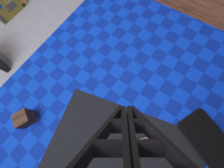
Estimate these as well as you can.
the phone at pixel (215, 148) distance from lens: 31.4 centimetres.
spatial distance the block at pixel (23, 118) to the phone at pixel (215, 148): 43.4 centimetres.
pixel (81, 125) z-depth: 38.3 centimetres.
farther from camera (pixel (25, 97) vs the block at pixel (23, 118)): Pixel (25, 97).
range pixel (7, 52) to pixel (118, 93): 151.5 centimetres.
